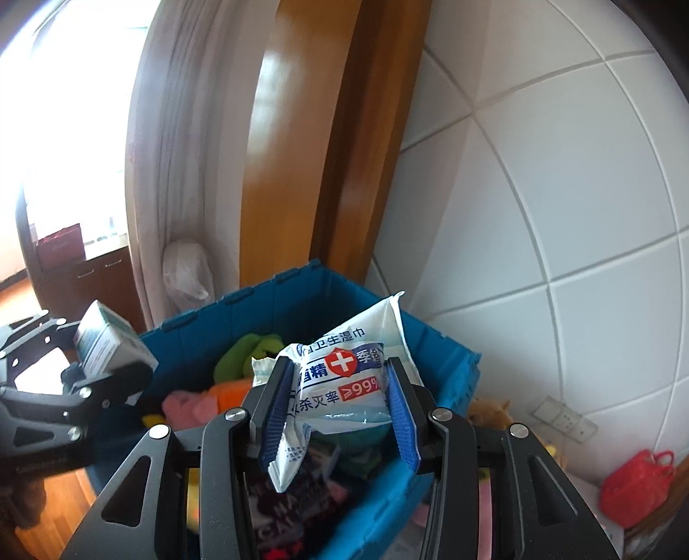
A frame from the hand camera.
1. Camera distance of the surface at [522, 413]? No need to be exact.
about 578 millimetres
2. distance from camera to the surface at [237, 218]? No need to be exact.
about 1085 millimetres
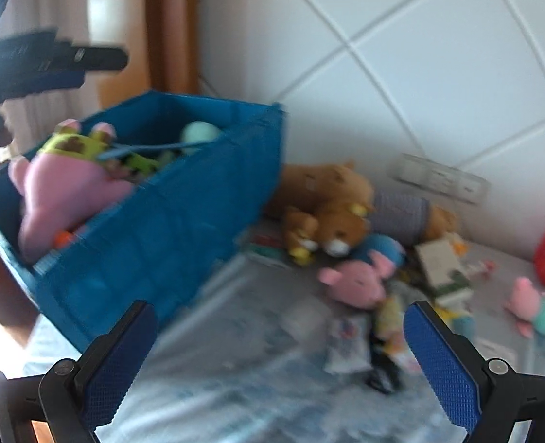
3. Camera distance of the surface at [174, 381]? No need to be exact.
about 447 millimetres
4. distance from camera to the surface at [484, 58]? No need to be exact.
about 495 millimetres
